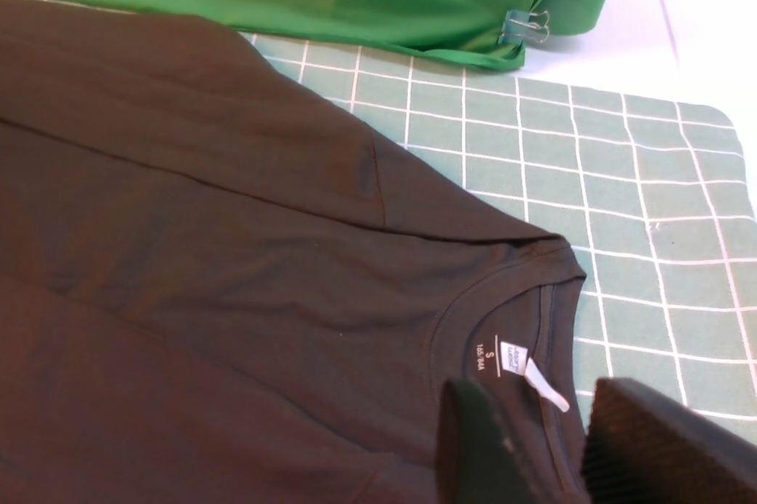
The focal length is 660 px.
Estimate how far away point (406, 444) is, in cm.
39.9
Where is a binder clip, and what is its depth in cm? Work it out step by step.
Position in the image: (525, 28)
Opposite edges: (502, 27), (548, 29)
Apparent size = √((548 − 502)² + (29 − 27)²) = 46 px
True size ≈ 4.2 cm
Depth = focal length × true size / apparent size = 660 × 4.2 / 46 = 60.3 cm
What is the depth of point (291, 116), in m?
0.535
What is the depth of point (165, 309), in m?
0.437
